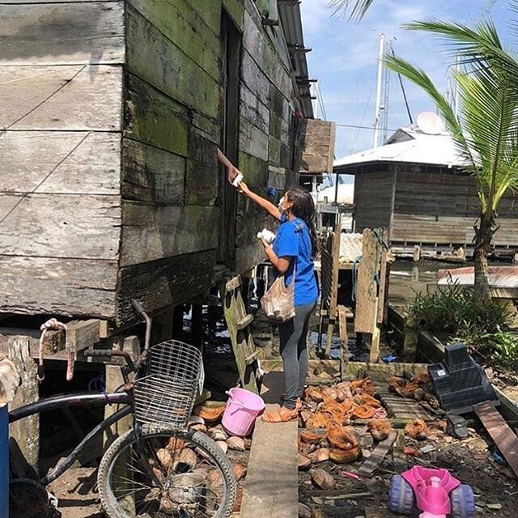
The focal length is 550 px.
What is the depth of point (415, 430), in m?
5.133
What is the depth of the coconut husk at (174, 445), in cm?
367.3
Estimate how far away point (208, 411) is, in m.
5.148
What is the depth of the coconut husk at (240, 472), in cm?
440.2
